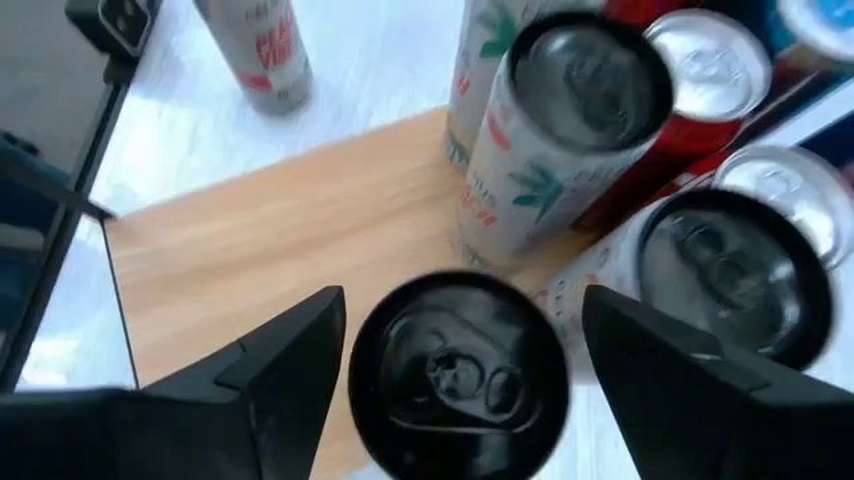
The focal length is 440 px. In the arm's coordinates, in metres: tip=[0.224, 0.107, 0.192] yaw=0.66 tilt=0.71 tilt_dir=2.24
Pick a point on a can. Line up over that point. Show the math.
Can: pixel (707, 258)
Where the gripper would land: (441, 369)
Gap right in the image ≈ 0.070 m
Gap up in the image ≈ 0.018 m
Image right, in the arm's axes = (cos(yaw), sin(yaw)) = (cos(0.66), sin(0.66)) = (0.790, 0.613)
Image up, in the arm's axes = (-sin(yaw), cos(yaw)) = (-0.613, 0.790)
Move = gap right × image right + gap up × image up = 0.070 × (0.790, 0.613) + 0.018 × (-0.613, 0.790) = (0.044, 0.057) m
Goal = tip + move = (0.224, 0.107) + (0.044, 0.057) = (0.268, 0.164) m
Distance to move = √(0.044² + 0.057²) = 0.072 m
Lined up already (within 0.02 m)? 0.072 ≥ 0.02, so no
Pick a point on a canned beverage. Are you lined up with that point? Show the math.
Canned beverage: pixel (250, 24)
Where the gripper would land: (441, 369)
Gap right in the image ≈ -0.119 m
Gap up in the image ≈ 0.196 m
Image right, in the arm's axes = (cos(yaw), sin(yaw)) = (cos(0.66), sin(0.66)) = (0.790, 0.613)
Image up, in the arm's axes = (-sin(yaw), cos(yaw)) = (-0.613, 0.790)
Move = gap right × image right + gap up × image up = -0.119 × (0.790, 0.613) + 0.196 × (-0.613, 0.790) = (-0.214, 0.082) m
Goal = tip + move = (0.224, 0.107) + (-0.214, 0.082) = (0.010, 0.189) m
Distance to move = √((-0.214)² + 0.082²) = 0.229 m
Lined up (within 0.02 m)? 0.229 ≥ 0.02, so no
